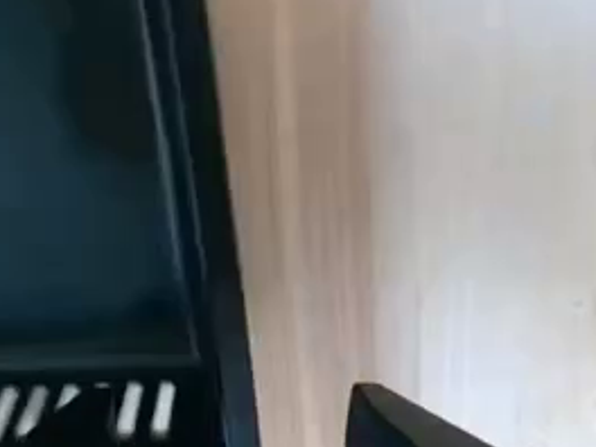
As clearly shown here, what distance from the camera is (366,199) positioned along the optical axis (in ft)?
0.48

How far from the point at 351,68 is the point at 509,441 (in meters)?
0.09

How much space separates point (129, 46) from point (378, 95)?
0.154 feet

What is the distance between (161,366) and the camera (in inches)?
6.30

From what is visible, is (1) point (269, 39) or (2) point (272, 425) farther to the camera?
(2) point (272, 425)

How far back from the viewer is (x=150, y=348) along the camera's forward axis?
15.8 cm

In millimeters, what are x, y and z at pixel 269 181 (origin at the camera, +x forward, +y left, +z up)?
(147, 6, 8)

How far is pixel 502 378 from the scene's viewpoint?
0.16m

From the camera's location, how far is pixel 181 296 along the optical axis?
15.3 cm

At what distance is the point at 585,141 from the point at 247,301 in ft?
0.23

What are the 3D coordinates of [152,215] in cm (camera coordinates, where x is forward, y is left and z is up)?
(14.8, 3.0, 0.2)

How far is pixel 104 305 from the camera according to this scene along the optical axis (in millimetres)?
155

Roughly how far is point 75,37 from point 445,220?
0.08 meters

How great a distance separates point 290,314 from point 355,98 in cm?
4.7

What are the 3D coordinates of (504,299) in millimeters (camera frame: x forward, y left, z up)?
(155, -40, -16)

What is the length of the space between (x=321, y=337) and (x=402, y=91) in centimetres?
5.4

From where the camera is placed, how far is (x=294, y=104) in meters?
0.14

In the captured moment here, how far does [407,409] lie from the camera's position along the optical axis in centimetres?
9.6

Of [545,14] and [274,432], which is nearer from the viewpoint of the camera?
[545,14]

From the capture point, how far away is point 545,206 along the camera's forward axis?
0.15 meters
